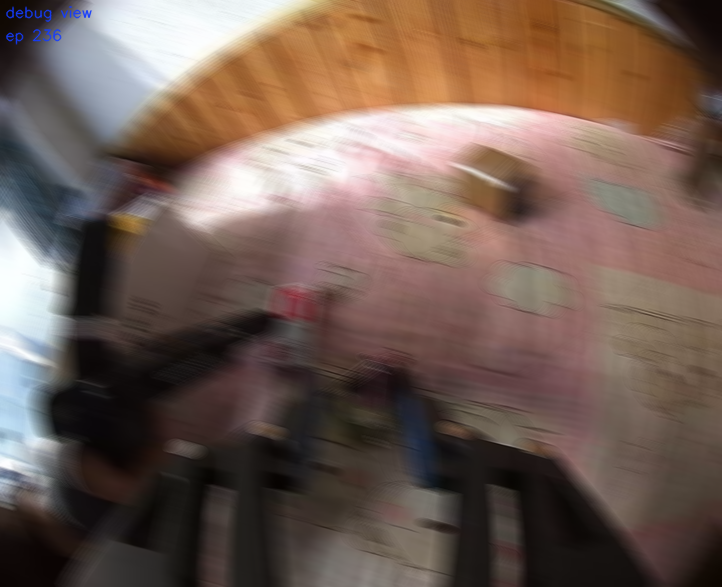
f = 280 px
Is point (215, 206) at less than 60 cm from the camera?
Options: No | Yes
Yes
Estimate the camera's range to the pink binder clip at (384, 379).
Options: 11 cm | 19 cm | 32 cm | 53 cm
11 cm
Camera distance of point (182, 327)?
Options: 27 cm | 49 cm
27 cm
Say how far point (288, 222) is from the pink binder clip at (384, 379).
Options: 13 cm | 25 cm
25 cm
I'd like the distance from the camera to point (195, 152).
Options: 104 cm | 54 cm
54 cm
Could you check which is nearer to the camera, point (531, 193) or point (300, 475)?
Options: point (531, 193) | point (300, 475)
point (300, 475)
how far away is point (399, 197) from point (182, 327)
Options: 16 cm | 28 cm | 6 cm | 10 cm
28 cm
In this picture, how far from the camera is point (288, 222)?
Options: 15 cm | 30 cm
30 cm
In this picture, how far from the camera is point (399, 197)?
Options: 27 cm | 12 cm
27 cm
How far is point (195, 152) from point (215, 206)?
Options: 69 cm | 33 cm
33 cm
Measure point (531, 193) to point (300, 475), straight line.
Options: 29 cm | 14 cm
29 cm
